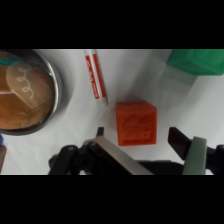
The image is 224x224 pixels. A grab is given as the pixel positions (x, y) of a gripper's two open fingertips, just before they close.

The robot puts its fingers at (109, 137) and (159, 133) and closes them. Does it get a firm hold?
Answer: Yes

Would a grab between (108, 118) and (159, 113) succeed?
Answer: Yes

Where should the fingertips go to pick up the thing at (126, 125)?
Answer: [[111, 122], [157, 120]]

